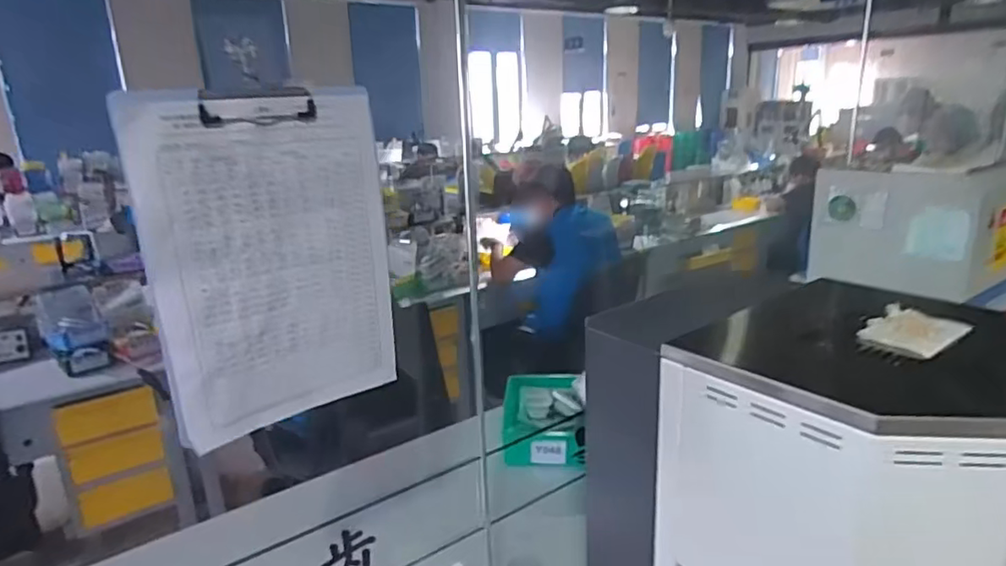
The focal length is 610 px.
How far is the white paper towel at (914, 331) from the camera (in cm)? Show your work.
Edges: (856, 336), (972, 326)
Actual span ≈ 10.5 cm
Span in pixels = sqrt((972 - 856)^2 + (336 - 326)^2) = 116 px
Distance = focal length * actual span / span in pixels = 610 * 10.5 / 116 = 55.2 cm
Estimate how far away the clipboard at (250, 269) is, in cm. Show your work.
Edges: (196, 90), (196, 453)
Actual span ≈ 32.9 cm
Span in pixels = 453 - 90 = 363 px
Distance = focal length * actual span / span in pixels = 610 * 32.9 / 363 = 55.3 cm
